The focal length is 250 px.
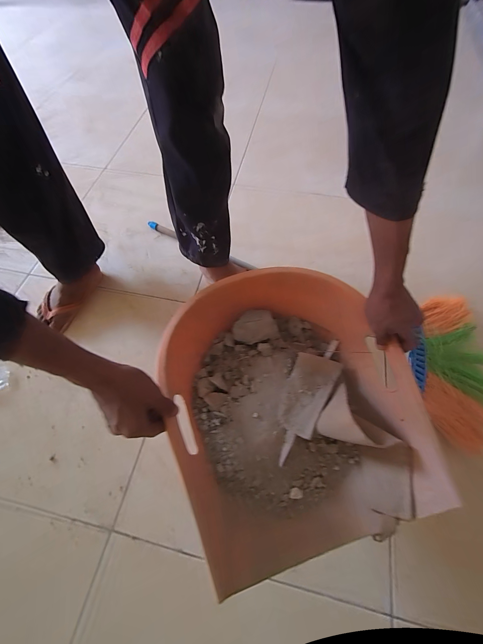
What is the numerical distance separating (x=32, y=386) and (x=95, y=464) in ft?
0.80

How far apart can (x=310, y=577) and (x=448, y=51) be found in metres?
0.68

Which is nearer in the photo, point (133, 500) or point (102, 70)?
point (133, 500)

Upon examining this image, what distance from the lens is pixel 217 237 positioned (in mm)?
580

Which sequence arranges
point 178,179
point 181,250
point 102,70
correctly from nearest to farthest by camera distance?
point 178,179 → point 181,250 → point 102,70

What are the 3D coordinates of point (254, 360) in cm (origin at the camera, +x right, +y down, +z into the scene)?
(2.4, 7.0, 45.9)

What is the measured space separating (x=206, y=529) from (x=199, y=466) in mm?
71

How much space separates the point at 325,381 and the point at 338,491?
166 millimetres

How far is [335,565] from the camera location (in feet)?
1.44

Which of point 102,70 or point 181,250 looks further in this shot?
point 102,70

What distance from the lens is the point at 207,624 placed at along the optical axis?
1.360ft

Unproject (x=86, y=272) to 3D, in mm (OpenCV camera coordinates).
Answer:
(-416, -133, 683)

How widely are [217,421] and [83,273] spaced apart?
0.54 meters

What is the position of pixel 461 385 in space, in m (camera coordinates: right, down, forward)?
(0.479, 0.139, 0.553)

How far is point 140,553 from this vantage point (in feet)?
1.47

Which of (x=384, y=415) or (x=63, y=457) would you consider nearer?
(x=384, y=415)

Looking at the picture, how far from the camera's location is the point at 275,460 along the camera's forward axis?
0.38 metres

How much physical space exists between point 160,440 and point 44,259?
1.549 ft

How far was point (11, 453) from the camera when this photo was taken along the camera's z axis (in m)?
0.52

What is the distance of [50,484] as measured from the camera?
1.619 feet

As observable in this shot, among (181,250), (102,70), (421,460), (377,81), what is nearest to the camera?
(377,81)

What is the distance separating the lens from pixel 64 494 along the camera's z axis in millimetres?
484

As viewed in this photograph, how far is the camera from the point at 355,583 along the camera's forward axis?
1.389 ft
